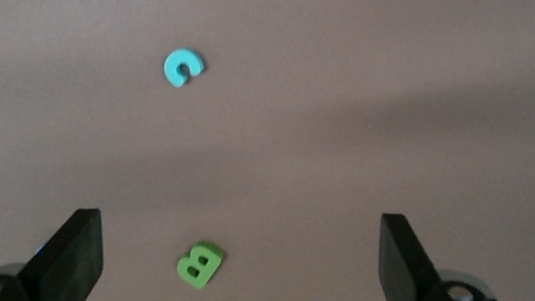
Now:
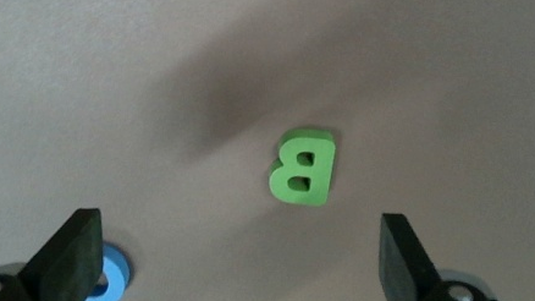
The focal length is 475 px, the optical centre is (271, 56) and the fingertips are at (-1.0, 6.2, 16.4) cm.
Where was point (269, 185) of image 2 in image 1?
[177, 264]
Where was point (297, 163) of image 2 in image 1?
[197, 260]
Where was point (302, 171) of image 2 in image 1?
[197, 266]
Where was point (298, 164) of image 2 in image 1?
[197, 261]
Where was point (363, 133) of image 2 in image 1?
[240, 262]
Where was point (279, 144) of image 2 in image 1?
[193, 245]
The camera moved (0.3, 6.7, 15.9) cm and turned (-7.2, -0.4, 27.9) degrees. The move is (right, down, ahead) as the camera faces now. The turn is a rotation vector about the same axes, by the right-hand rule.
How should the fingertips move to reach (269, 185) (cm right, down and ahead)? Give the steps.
Match in image 1: (177, 264)
Lens distortion: small
With the camera's turn undone = (177, 264) rotated by (7.2, 0.4, -27.9) degrees = (274, 216)
Disparity in y = 216 - 185 = 31 px
Pixels from centre = 216 - 56 = 160 px
Depth = (focal length × move down - pixels from centre × move ahead) / disparity = (475 × 6.7 - 160 × 15.9) / 31 = (3182.5 - 2544) / 31 = 638.5 / 31 = 20.6 cm
Right of the camera = (x - centre x) × depth / focal length = (269 - 271) × 20.6 / 475 = -0.1 cm
Down from the camera = (y - centre y) × depth / focal length = (185 - 56) × 20.6 / 475 = 5.6 cm
From the fingertips = (right, down, depth) - fingertips = (-0.1, 5.6, 20.6) - (-1.0, 6.2, 16.4) = (0.9, -0.6, 4.2) cm
Would closing now pinch that exact spot? no
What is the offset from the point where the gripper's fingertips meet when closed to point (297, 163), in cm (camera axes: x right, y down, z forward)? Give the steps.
Match in image 1: (197, 260)
Lens distortion: small
With the camera's turn undone = (197, 260) rotated by (7.2, 0.4, -27.9) degrees = (289, 204)
Disparity in y = 204 - 163 = 41 px
Pixels from centre = 204 - 56 = 148 px
Depth = (focal length × move down - pixels from centre × move ahead) / disparity = (475 × 6.7 - 148 × 15.9) / 41 = (3182.5 - 2353.2) / 41 = 829.3 / 41 = 20.2 cm
Right of the camera = (x - centre x) × depth / focal length = (297 - 271) × 20.2 / 475 = 1.1 cm
Down from the camera = (y - centre y) × depth / focal length = (163 - 56) × 20.2 / 475 = 4.6 cm
From the fingertips = (right, down, depth) - fingertips = (1.1, 4.6, 20.2) - (-1.0, 6.2, 16.4) = (2.1, -1.6, 3.8) cm
Would closing now pinch that exact spot? no
